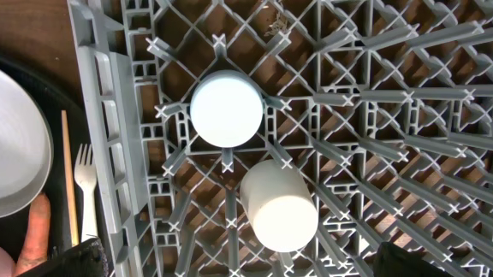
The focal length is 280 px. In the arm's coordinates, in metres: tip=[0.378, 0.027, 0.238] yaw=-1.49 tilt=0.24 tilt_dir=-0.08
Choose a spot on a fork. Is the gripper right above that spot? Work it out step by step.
Fork: at (86, 167)
Going straight down, the gripper lands at: (230, 157)
Offset right in the image ≈ -0.168 m
Offset up in the image ≈ -0.029 m
Image right, in the arm's axes = (cos(yaw), sin(yaw)) = (cos(-1.49), sin(-1.49)) = (0.081, -0.997)
Image up, in the arm's axes = (-sin(yaw), cos(yaw)) = (0.997, 0.081)
Move = offset right × image right + offset up × image up = -0.168 × (0.081, -0.997) + (-0.029) × (0.997, 0.081) = (-0.043, 0.165) m
New position = tip + move = (0.378, 0.027) + (-0.043, 0.165) = (0.335, 0.192) m
Distance to move = √((-0.043)² + 0.165²) = 0.171 m
Lined up (within 0.02 m)? 0.171 ≥ 0.02, so no
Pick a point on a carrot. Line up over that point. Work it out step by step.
Carrot: at (32, 256)
Going straight down, the gripper lands at: (230, 157)
Offset right in the image ≈ -0.239 m
Offset up in the image ≈ -0.136 m
Image right, in the arm's axes = (cos(yaw), sin(yaw)) = (cos(-1.49), sin(-1.49)) = (0.081, -0.997)
Image up, in the arm's axes = (-sin(yaw), cos(yaw)) = (0.997, 0.081)
Move = offset right × image right + offset up × image up = -0.239 × (0.081, -0.997) + (-0.136) × (0.997, 0.081) = (-0.155, 0.227) m
New position = tip + move = (0.378, 0.027) + (-0.155, 0.227) = (0.223, 0.254) m
Distance to move = √((-0.155)² + 0.227²) = 0.275 m
Lined up before the move (within 0.02 m)? 0.275 ≥ 0.02, so no
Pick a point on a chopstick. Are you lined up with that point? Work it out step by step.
Chopstick: at (70, 189)
Going straight down, the gripper lands at: (230, 157)
Offset right in the image ≈ -0.192 m
Offset up in the image ≈ -0.057 m
Image right, in the arm's axes = (cos(yaw), sin(yaw)) = (cos(-1.49), sin(-1.49)) = (0.081, -0.997)
Image up, in the arm's axes = (-sin(yaw), cos(yaw)) = (0.997, 0.081)
Move = offset right × image right + offset up × image up = -0.192 × (0.081, -0.997) + (-0.057) × (0.997, 0.081) = (-0.072, 0.187) m
New position = tip + move = (0.378, 0.027) + (-0.072, 0.187) = (0.306, 0.214) m
Distance to move = √((-0.072)² + 0.187²) = 0.200 m
Lined up (within 0.02 m)? 0.200 ≥ 0.02, so no
